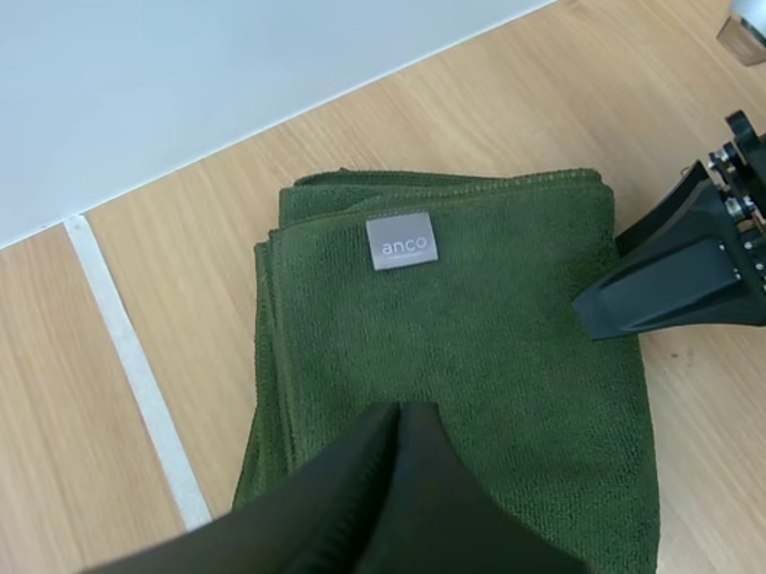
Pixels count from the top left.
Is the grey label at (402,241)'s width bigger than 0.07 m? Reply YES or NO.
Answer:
NO
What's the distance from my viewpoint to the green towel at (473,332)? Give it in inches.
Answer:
10.6 in
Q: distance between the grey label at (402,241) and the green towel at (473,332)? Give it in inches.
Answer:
2.2 in
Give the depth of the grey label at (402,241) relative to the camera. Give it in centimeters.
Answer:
27.8 cm
